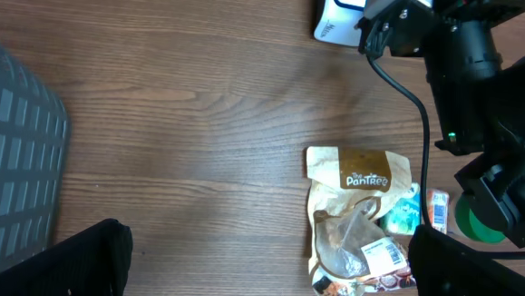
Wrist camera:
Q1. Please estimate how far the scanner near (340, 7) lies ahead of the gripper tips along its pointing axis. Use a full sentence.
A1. Depth-wise, along the approach, the scanner near (340, 7) lies in front of the fingers by 37.5 centimetres.

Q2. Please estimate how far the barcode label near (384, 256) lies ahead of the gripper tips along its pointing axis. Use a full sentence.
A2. Depth-wise, along the approach, the barcode label near (384, 256) lies in front of the fingers by 19.3 centimetres.

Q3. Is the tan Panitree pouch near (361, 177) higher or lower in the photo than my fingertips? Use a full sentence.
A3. In the photo, the tan Panitree pouch near (361, 177) appears higher than the fingertips.

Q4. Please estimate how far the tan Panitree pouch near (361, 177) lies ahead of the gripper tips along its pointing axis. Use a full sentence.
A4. Depth-wise, along the approach, the tan Panitree pouch near (361, 177) lies in front of the fingers by 26.1 centimetres.

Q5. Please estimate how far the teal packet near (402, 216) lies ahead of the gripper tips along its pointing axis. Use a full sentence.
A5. Depth-wise, along the approach, the teal packet near (402, 216) lies in front of the fingers by 25.3 centimetres.

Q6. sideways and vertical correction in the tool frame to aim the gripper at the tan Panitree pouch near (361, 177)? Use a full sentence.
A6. The in-plane displacement from the gripper axis to the tan Panitree pouch near (361, 177) amounts to 12.8 centimetres to the right and 15.6 centimetres down.

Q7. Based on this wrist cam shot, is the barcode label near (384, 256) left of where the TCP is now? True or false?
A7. False

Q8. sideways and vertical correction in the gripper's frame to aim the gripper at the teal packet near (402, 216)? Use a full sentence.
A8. The sideways and vertical offset from the gripper's axis to the teal packet near (402, 216) is 19.3 centimetres to the right and 21.8 centimetres down.

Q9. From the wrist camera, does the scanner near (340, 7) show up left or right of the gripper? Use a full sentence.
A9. Relative to the end effector, the scanner near (340, 7) falls on the right.

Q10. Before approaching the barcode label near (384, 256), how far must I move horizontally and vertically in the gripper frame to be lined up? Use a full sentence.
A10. The in-plane displacement from the gripper axis to the barcode label near (384, 256) amounts to 14.8 centimetres to the right and 22.8 centimetres down.

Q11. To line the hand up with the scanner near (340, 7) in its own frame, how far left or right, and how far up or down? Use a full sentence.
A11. In the gripper frame, pointing the fingers straight at the scanner near (340, 7) calls for a shift of 10.3 centimetres to the right and 5.0 centimetres up.

